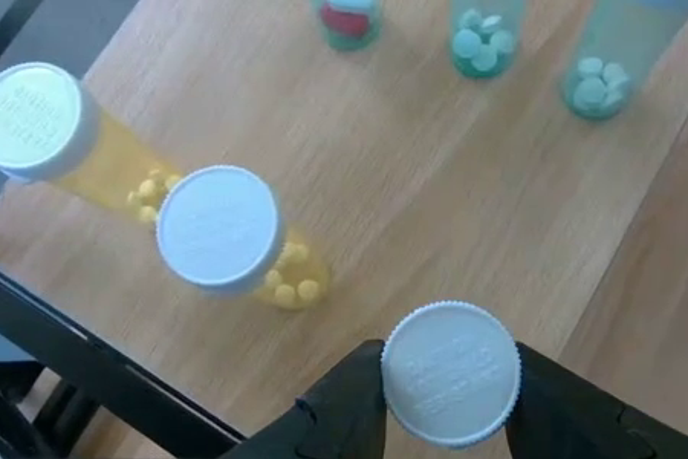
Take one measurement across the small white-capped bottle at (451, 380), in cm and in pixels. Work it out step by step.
True span ≈ 2.7 cm
Edge pixels: (451, 300), (451, 447)
Apparent span = 447 - 300 = 147 px
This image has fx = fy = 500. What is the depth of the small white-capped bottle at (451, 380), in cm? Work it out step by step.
Depth = focal length · true span / apparent span = 500 · 2.7 / 147 = 9.2 cm
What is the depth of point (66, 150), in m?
0.111
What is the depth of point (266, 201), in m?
0.103
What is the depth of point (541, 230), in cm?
15.9
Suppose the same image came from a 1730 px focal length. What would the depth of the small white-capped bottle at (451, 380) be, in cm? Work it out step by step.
Depth = focal length · true span / apparent span = 1730 · 2.7 / 147 = 31.8 cm
